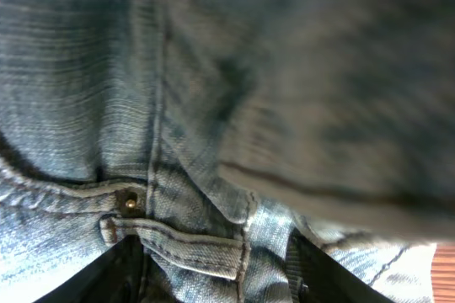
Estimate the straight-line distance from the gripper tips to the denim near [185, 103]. Approximately 5.2cm.
